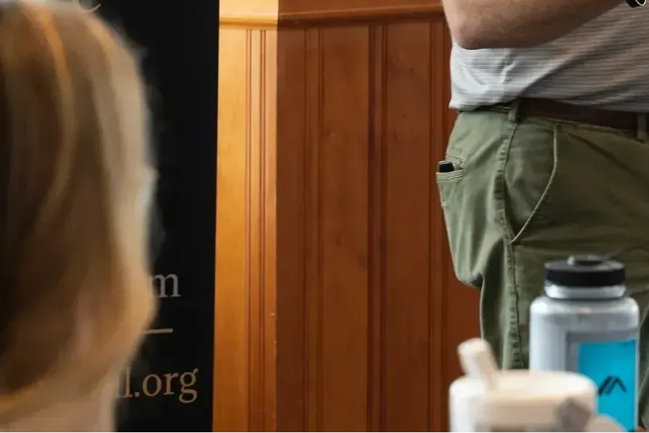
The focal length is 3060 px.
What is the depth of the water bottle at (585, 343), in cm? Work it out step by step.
Endpoints: (604, 257), (601, 414)
True span ≈ 11.8 cm
Span in pixels = √((604 − 601)² + (414 − 257)²) = 157 px
Depth = focal length × true span / span in pixels = 3060 × 11.8 / 157 = 230.0 cm
